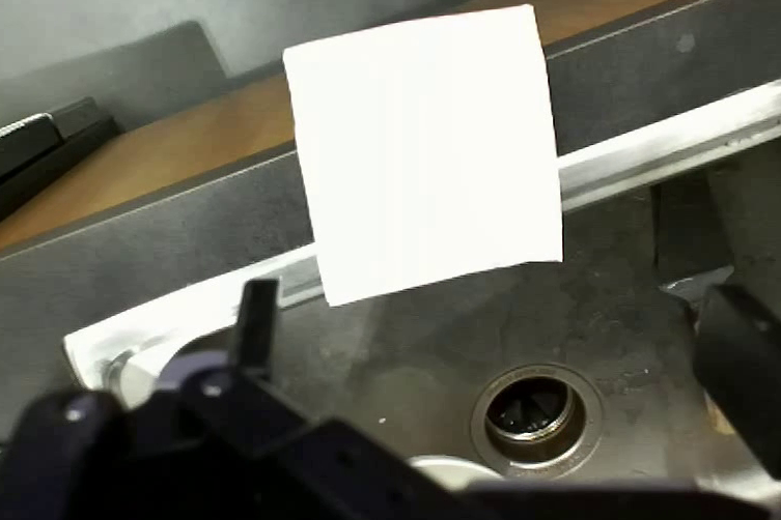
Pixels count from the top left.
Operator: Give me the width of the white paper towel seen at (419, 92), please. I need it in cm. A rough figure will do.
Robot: Approximately 14 centimetres.
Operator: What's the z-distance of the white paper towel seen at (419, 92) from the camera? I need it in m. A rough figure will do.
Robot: Approximately 0.43 metres.
